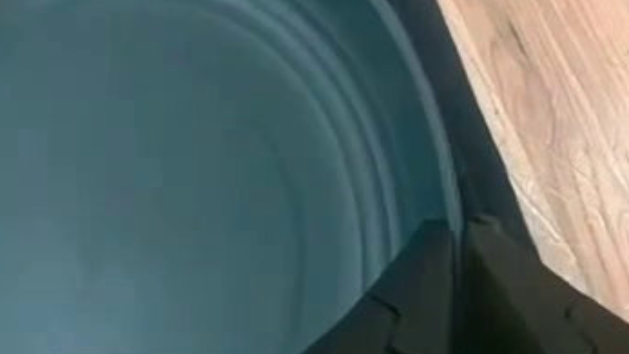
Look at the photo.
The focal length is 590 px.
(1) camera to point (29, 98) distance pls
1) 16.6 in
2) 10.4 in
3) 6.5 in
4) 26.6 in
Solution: 3) 6.5 in
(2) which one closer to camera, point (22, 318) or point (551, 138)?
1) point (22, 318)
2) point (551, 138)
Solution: 2) point (551, 138)
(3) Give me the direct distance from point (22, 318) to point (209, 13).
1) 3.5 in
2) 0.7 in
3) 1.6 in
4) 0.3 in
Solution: 1) 3.5 in
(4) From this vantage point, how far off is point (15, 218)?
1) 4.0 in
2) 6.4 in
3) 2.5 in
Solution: 2) 6.4 in
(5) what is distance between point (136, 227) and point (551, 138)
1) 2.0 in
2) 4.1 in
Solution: 2) 4.1 in
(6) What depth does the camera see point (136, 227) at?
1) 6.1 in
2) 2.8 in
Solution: 1) 6.1 in
